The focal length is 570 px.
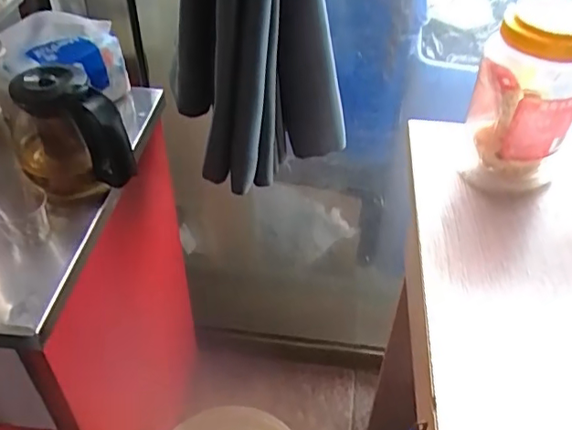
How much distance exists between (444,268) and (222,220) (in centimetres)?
98.6

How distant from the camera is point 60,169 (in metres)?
0.644

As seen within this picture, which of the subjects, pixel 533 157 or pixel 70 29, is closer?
pixel 533 157

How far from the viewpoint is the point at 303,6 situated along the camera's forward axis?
1.854ft

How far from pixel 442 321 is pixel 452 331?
0.43 inches

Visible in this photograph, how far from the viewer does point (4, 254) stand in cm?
63.0

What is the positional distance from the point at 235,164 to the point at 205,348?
719mm

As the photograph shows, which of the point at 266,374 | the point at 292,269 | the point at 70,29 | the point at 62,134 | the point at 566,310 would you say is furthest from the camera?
the point at 292,269

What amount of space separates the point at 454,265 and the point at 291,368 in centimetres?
88.7

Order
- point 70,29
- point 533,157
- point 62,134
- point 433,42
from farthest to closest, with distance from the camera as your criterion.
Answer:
point 433,42, point 70,29, point 62,134, point 533,157

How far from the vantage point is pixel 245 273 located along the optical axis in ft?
4.992

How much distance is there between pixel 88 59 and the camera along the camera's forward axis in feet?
2.534

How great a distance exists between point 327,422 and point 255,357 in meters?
0.222

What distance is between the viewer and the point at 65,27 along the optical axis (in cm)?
75.6

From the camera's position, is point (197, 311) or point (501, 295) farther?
point (197, 311)

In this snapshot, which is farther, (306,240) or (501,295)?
(306,240)

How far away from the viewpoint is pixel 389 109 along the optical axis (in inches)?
43.02

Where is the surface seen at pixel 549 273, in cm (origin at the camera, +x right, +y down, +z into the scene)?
(23.4, 5.2, 49.6)

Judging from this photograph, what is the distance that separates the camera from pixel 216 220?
143.1 cm

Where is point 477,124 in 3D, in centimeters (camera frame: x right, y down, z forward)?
(20.5, -9.6, 60.4)

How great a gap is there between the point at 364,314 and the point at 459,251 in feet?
3.363

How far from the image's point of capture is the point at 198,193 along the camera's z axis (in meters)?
1.360

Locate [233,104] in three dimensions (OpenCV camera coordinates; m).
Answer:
(-0.060, -0.127, 0.661)
